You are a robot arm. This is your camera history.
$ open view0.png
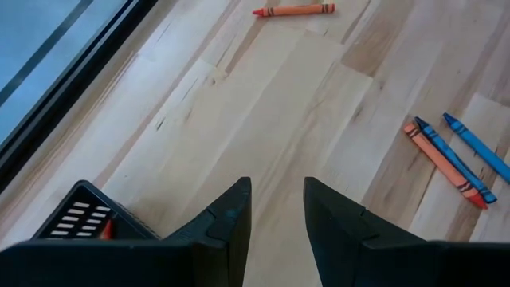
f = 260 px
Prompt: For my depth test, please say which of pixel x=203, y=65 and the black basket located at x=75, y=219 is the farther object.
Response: pixel x=203, y=65

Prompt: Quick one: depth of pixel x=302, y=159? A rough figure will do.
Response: 25 cm

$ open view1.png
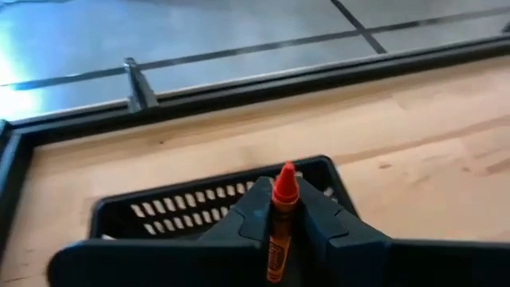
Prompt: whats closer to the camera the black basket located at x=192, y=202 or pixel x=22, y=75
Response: the black basket located at x=192, y=202

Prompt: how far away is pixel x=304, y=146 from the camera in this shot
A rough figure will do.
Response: 25 cm

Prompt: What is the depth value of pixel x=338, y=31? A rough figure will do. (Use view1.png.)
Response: 163 cm

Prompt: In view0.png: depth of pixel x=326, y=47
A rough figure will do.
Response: 28 cm

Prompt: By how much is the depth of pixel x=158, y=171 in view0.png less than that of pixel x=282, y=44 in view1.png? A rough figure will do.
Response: 127 cm

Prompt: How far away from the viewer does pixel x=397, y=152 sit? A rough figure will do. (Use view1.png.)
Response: 25 cm

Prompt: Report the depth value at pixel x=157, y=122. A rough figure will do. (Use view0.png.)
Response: 28 cm

